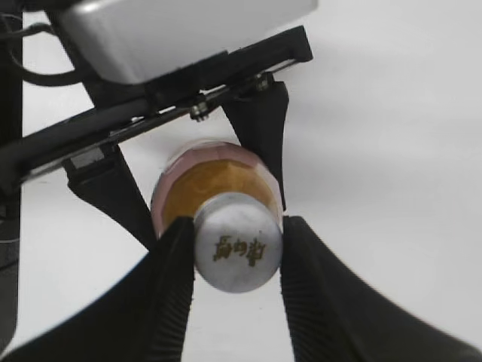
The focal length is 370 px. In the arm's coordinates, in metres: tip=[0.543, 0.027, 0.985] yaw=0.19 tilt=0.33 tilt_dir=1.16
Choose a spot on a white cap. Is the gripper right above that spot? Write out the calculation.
White cap: pixel (237, 249)
Going straight down, the gripper lands at: (239, 245)
Offset right in the picture ≈ -0.003 m
Offset up in the picture ≈ 0.003 m
Picture right, in the arm's axes = (cos(yaw), sin(yaw)) = (cos(0.19), sin(0.19)) = (0.982, 0.189)
Picture up, in the arm's axes = (-sin(yaw), cos(yaw)) = (-0.189, 0.982)
Move = offset right * picture right + offset up * picture up = -0.003 * (0.982, 0.189) + 0.003 * (-0.189, 0.982) = (-0.004, 0.002) m
New position = tip + move = (0.543, 0.027) + (-0.004, 0.002) = (0.539, 0.029) m
Length of the move = sqrt((-0.004)^2 + 0.002^2) = 0.004 m
Lined up (within 0.02 m)? 0.004 < 0.02, so yes
